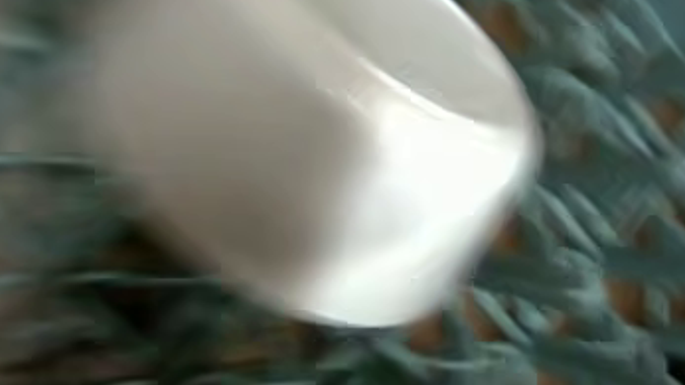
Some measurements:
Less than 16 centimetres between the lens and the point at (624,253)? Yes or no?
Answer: no
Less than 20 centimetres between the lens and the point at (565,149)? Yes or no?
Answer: no
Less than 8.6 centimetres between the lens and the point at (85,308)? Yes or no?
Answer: no
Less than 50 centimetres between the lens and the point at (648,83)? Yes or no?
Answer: yes
